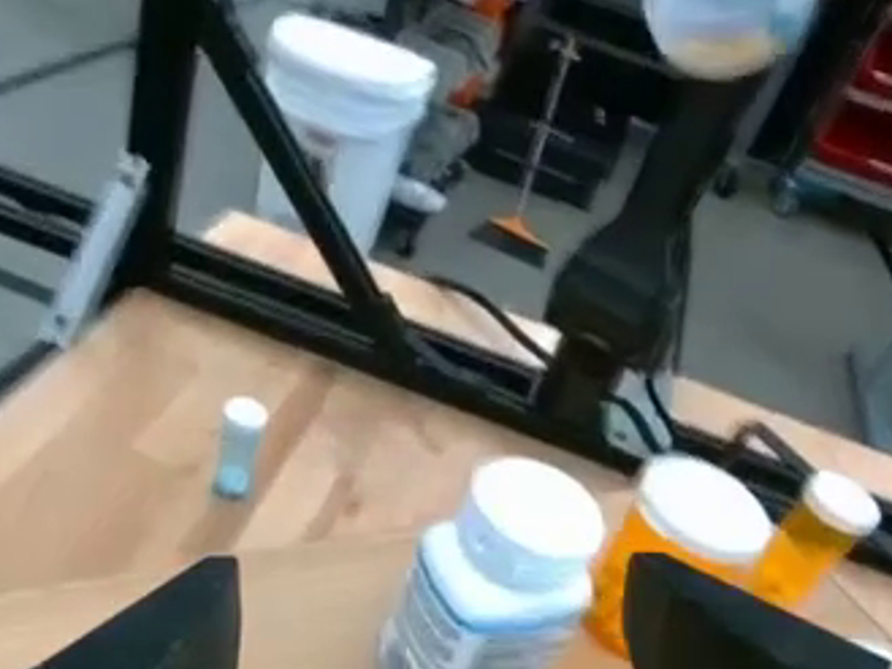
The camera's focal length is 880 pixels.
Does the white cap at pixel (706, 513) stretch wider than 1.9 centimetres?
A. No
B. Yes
B
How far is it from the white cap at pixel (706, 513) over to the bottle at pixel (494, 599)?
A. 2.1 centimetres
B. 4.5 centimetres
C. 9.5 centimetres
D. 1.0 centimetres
C
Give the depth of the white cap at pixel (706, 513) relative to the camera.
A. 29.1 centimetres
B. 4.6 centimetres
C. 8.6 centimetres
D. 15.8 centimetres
A
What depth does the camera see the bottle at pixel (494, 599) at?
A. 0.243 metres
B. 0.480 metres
A
